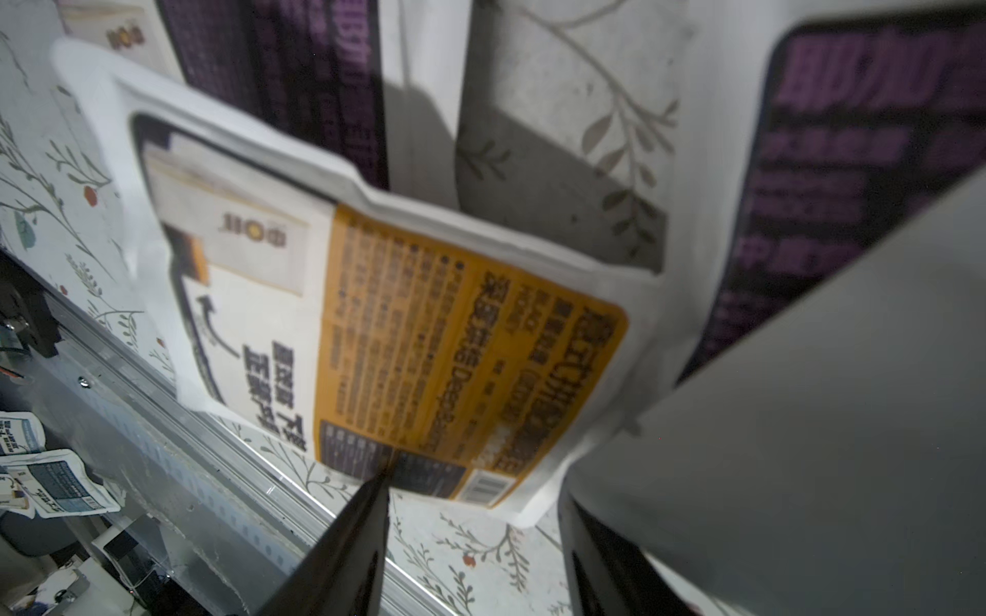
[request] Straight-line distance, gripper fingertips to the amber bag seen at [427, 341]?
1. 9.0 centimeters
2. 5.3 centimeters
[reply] 2.
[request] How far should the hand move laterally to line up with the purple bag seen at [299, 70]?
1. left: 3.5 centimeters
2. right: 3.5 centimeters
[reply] 1.
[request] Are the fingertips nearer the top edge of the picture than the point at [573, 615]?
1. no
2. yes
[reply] 2.
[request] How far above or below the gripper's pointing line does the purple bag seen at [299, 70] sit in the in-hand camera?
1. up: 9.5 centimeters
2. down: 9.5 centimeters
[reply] 1.
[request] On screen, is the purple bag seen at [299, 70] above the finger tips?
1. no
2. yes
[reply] 2.
